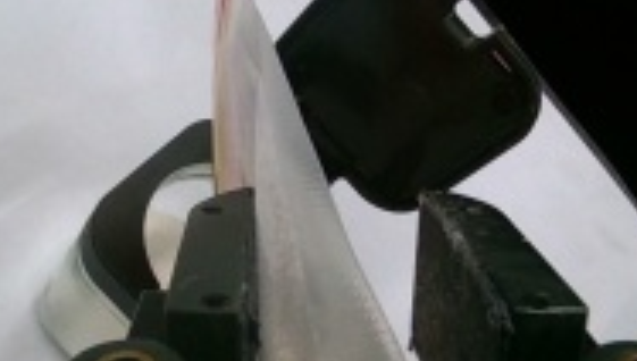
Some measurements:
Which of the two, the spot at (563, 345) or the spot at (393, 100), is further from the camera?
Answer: the spot at (393, 100)
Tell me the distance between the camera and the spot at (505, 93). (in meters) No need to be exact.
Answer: roughly 0.22 m
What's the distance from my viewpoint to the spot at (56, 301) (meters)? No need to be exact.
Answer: roughly 0.25 m
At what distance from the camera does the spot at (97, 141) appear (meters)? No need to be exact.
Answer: roughly 0.32 m
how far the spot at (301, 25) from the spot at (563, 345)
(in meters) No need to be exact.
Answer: roughly 0.18 m
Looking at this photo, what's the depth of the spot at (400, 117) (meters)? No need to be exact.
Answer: roughly 0.24 m
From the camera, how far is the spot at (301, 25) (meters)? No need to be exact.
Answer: roughly 0.24 m
